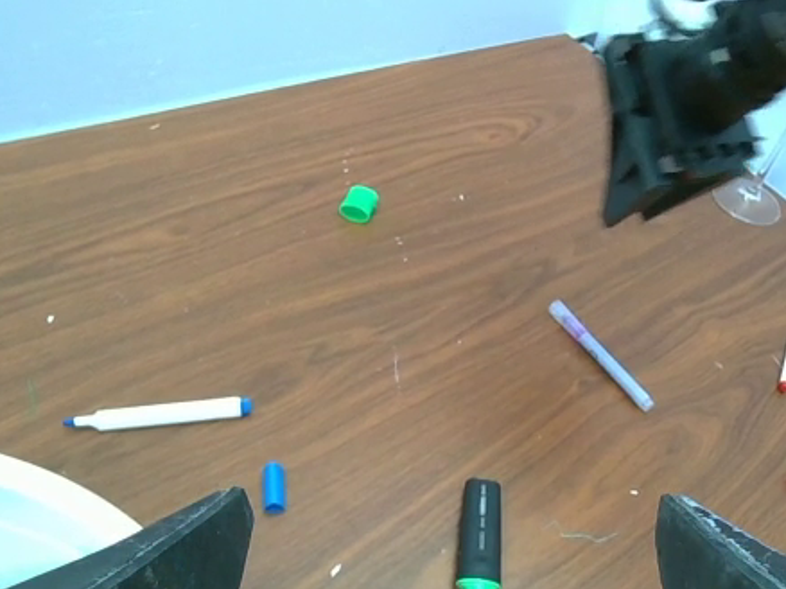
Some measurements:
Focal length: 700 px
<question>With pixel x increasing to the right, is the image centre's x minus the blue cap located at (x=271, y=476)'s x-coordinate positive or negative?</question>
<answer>positive</answer>
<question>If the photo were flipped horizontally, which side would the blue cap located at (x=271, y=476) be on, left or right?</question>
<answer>right</answer>
